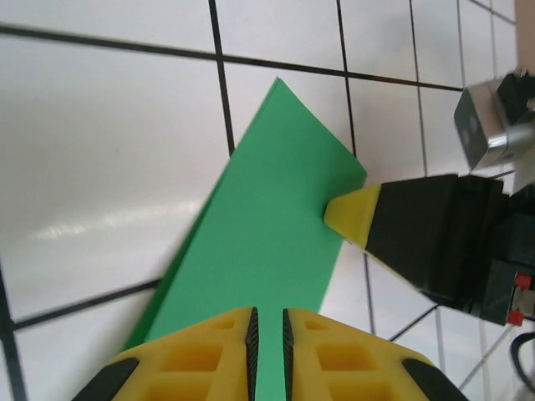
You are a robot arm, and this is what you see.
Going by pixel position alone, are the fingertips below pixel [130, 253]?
Yes

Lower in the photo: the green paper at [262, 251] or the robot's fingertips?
The robot's fingertips

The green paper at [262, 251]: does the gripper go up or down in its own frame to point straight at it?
Down

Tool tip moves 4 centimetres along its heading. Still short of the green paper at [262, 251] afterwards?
Yes

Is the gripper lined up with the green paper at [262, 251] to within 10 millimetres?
No

